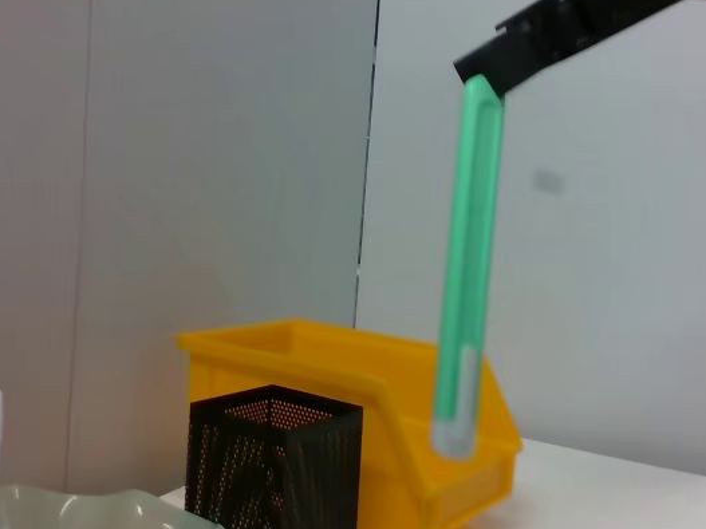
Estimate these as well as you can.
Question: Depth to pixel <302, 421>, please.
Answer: Around 495 mm.

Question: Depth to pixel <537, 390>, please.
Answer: Around 857 mm.

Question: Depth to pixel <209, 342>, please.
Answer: Around 583 mm.

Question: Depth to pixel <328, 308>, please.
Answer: Around 864 mm.

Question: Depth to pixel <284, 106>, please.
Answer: Around 756 mm.

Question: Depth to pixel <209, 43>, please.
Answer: Around 655 mm.

